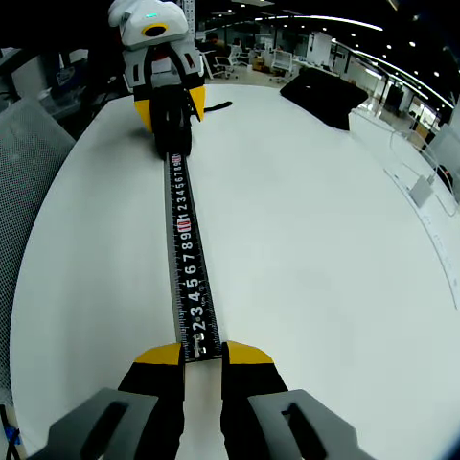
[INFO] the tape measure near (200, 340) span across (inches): 1.0
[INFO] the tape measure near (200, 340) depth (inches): 4.5
